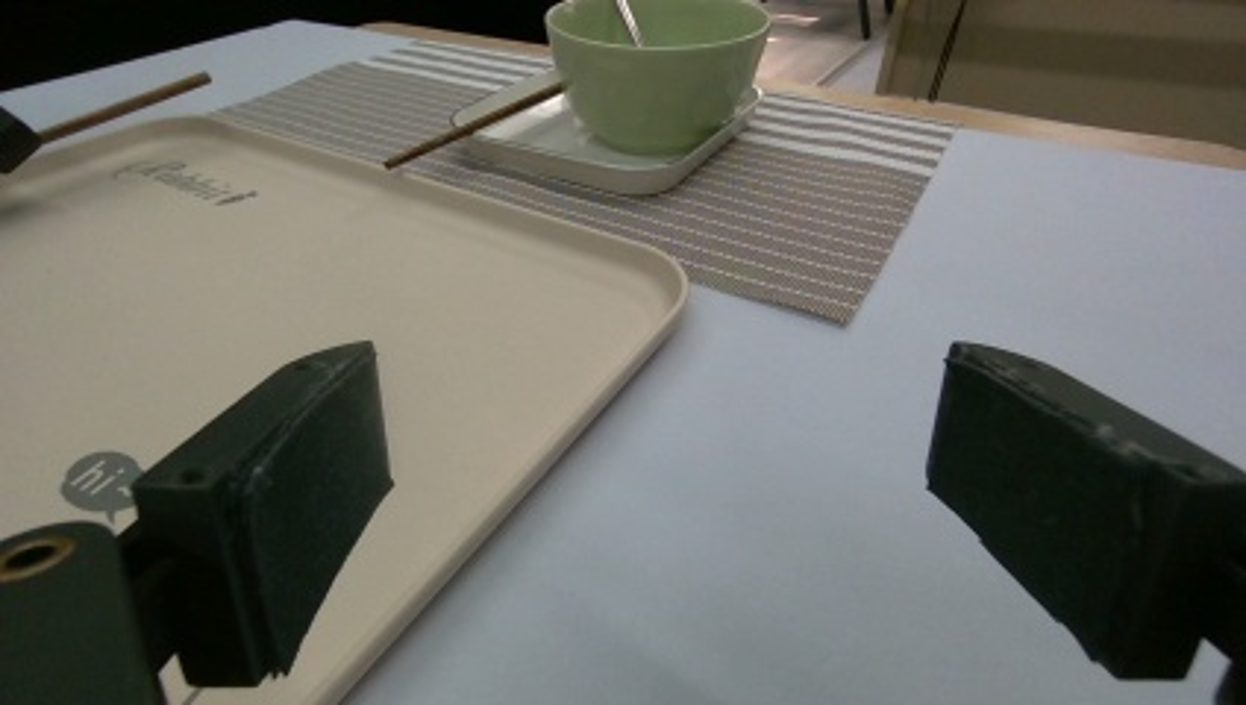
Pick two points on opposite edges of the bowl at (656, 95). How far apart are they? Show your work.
Actual span ≈ 10.0 cm
Edge pixels: (562, 77), (753, 77)
Apparent span = 753 - 562 = 191 px
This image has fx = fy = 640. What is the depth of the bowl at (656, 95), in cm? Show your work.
Distance from the camera = focal length · actual span / apparent span = 640 · 10.0 / 191 = 33.5 cm
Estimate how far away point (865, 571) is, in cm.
16.5
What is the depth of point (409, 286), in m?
0.267
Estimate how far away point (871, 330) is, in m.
0.241
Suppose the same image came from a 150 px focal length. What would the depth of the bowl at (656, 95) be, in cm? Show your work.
Distance from the camera = focal length · actual span / apparent span = 150 · 10.0 / 191 = 7.9 cm
